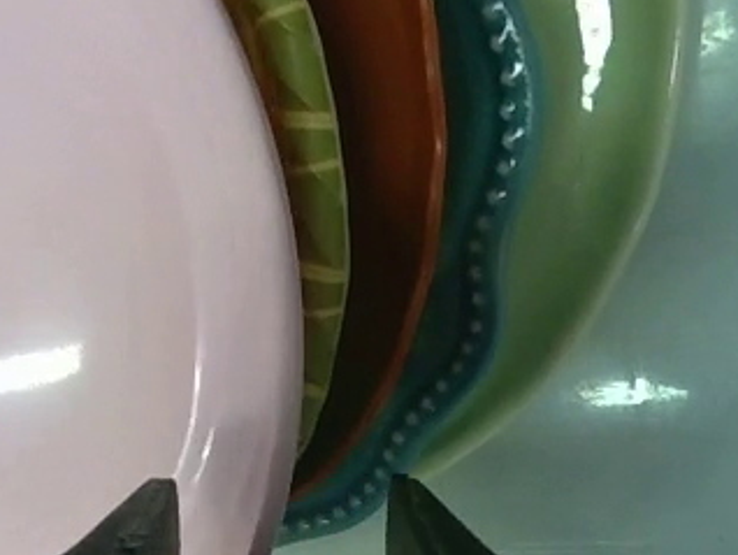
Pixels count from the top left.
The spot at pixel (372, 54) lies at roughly 5.4 inches from the camera.
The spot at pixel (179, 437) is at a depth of 5.6 inches.
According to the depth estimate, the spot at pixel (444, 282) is 6.0 inches from the camera.
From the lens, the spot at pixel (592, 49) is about 6.3 inches away.
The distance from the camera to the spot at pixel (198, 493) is 5.4 inches.
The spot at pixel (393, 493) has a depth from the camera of 5.3 inches.
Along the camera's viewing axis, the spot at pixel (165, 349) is 5.6 inches out.
